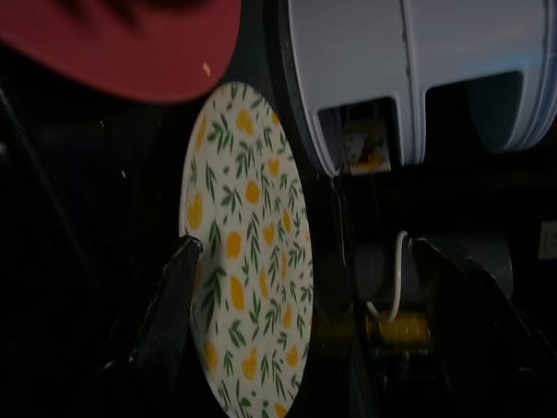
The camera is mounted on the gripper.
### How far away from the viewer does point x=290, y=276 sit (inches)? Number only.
11.1

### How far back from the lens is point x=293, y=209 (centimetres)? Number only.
29.8

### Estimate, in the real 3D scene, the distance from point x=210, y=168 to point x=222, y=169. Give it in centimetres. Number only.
1.4

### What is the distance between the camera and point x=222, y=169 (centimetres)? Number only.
18.8

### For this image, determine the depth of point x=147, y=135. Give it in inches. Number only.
5.3

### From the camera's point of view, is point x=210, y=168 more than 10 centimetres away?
Yes.

